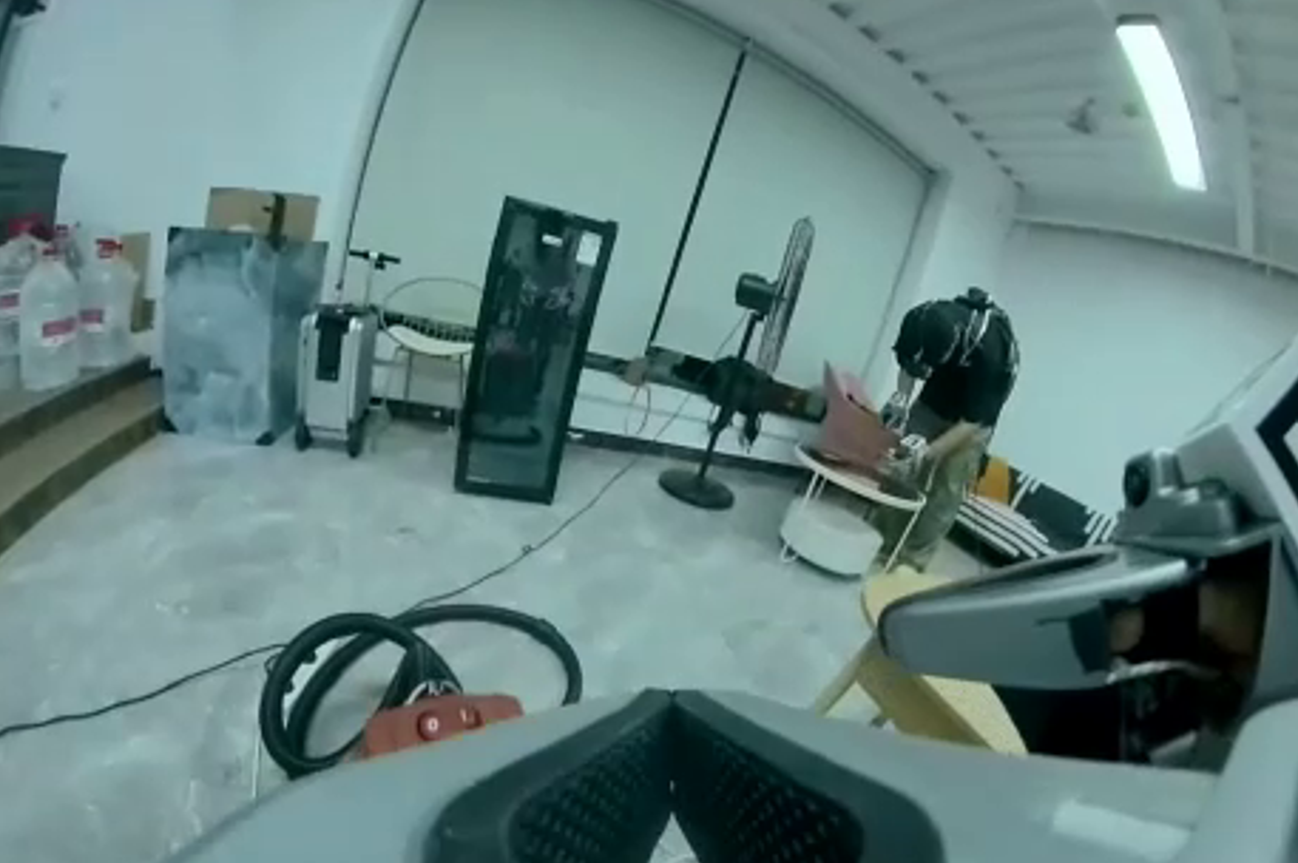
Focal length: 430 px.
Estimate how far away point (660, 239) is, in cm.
239.3
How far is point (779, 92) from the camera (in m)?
2.172
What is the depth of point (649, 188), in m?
2.235
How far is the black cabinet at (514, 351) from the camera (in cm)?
152.2
